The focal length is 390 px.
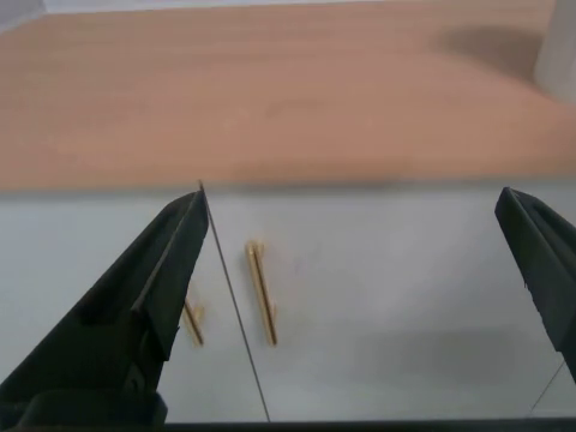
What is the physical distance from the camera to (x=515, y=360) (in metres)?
0.481

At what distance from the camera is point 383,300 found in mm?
396

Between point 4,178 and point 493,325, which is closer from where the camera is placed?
point 4,178

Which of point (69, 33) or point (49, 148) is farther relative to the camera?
point (69, 33)

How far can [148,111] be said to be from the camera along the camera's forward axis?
1.236 ft

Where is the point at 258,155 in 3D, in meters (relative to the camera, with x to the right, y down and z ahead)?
(-0.021, -0.046, 0.297)

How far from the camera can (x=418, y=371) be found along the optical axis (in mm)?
506

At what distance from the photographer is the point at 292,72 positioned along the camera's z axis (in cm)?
43.3

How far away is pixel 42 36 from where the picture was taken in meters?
0.624

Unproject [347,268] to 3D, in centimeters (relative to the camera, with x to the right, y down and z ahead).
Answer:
(5.7, 4.9, 36.2)

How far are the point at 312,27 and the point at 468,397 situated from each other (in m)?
0.620

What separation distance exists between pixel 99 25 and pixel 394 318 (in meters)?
0.655

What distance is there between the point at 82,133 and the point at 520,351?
1.789ft

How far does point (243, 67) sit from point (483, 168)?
301 mm

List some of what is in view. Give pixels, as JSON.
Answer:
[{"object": "cabinet doors", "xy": [87, 276]}]

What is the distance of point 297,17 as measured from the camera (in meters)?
0.641

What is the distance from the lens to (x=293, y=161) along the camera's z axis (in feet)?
0.945

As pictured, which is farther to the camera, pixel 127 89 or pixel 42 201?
pixel 127 89
